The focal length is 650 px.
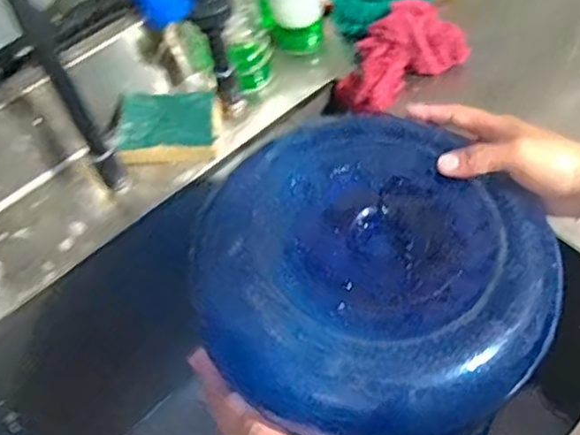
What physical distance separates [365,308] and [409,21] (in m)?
0.415

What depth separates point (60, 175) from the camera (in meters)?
0.702

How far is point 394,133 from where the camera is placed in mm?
475

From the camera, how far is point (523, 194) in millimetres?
446

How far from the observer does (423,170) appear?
0.456 metres

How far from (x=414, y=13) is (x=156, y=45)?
0.290 metres

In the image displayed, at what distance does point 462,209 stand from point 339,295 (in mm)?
110

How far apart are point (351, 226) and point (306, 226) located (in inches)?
1.21

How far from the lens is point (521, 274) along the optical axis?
407mm

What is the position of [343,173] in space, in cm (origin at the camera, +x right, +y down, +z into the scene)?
(3.9, -3.1, 46.0)

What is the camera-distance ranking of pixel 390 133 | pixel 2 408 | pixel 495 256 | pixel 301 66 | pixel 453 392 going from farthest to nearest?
pixel 301 66, pixel 2 408, pixel 390 133, pixel 495 256, pixel 453 392

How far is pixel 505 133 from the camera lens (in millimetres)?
463

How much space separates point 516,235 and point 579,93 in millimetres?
359

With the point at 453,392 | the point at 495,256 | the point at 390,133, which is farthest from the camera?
the point at 390,133

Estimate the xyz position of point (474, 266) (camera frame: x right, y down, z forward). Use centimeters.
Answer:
(12.2, 3.2, 41.6)

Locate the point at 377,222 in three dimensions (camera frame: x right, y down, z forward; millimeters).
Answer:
(61, 3, 439)

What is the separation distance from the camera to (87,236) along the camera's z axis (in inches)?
26.12

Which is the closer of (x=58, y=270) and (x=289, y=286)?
(x=289, y=286)

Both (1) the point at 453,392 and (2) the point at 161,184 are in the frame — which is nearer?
(1) the point at 453,392

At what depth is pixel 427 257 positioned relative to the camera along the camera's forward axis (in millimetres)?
424

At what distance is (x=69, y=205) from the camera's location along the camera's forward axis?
2.208 feet

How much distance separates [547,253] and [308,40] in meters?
0.446
